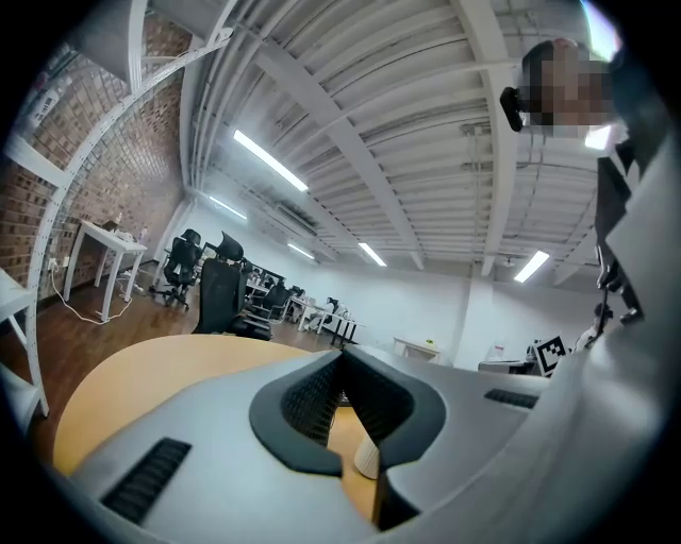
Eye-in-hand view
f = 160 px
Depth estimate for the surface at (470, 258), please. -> The depth is 318.5 centimetres.
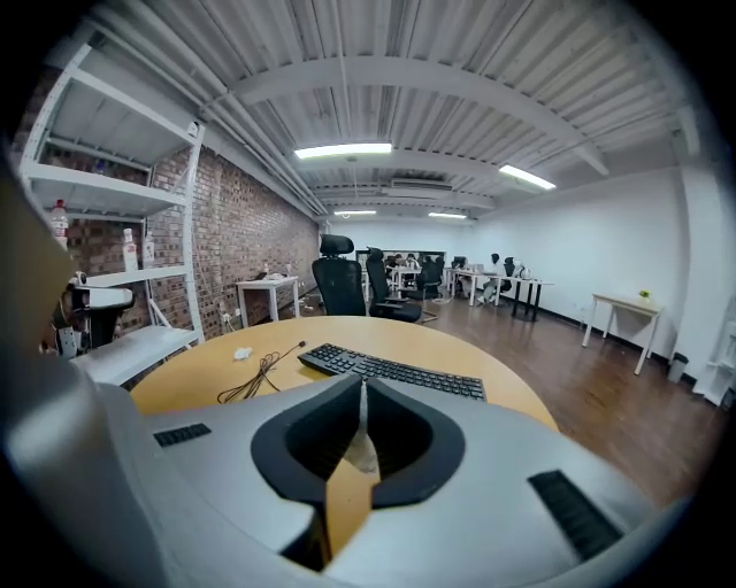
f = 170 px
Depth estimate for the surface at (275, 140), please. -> The depth is 194.5 centimetres.
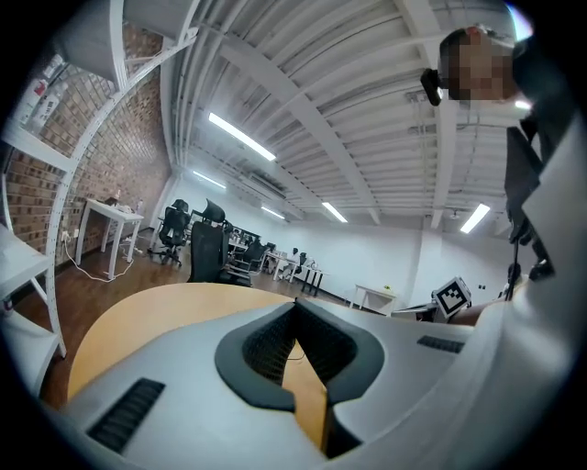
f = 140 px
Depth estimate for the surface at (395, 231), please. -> The depth is 339.7 centimetres.
